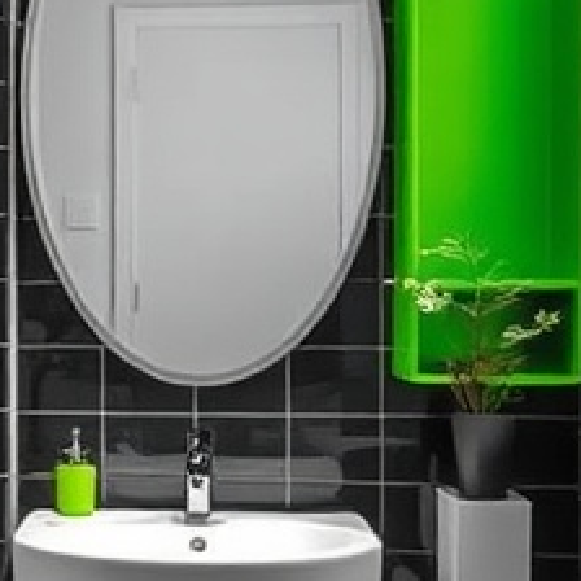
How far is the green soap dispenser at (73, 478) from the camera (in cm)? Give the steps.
Opposite edges: (76, 428), (76, 518)
True span ~ 15.1 cm
Apparent span = 518 - 428 = 90 px
Focal length ~ 1490 px
Depth = focal length * true span / apparent span = 1490 * 15.1 / 90 = 250.0 cm
